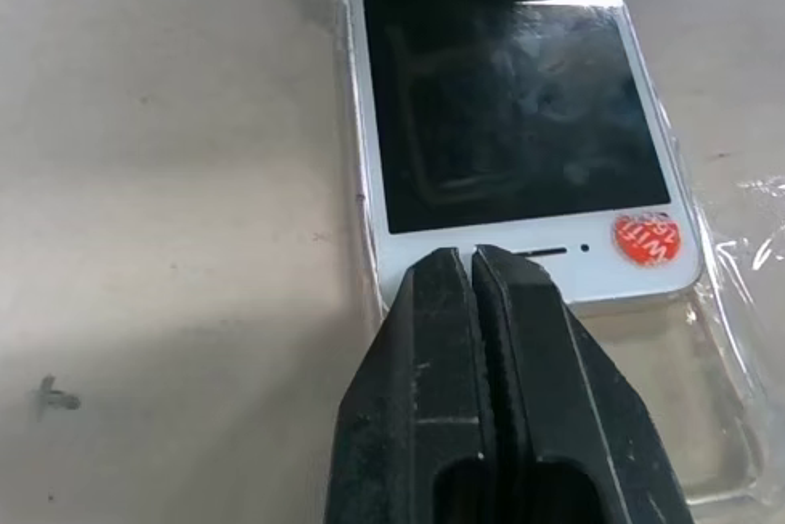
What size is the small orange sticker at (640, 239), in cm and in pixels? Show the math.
Real size: about 1.1 cm
Endpoints: (615, 239), (679, 239)
Size in pixels = 679 - 615 = 64 px
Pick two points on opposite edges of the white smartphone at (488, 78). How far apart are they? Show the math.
Real size: about 5.3 cm
Endpoints: (355, 91), (643, 64)
Size in pixels = sqrt((643 - 355)^2 + (91 - 64)^2) = 289 px
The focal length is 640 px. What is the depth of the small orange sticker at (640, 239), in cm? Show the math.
Distance = focal length * real size / size in pixels = 640 * 1.1 / 64 = 11.0 cm
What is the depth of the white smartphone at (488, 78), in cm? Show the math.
Distance = focal length * real size / size in pixels = 640 * 5.3 / 289 = 11.7 cm
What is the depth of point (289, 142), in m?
0.120
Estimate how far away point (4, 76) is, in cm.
13.0
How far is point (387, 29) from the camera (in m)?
0.121
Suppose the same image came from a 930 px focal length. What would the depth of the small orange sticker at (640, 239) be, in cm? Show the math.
Distance = focal length * real size / size in pixels = 930 * 1.1 / 64 = 16.0 cm
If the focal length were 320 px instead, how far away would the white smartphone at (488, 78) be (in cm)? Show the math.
Distance = focal length * real size / size in pixels = 320 * 5.3 / 289 = 5.9 cm
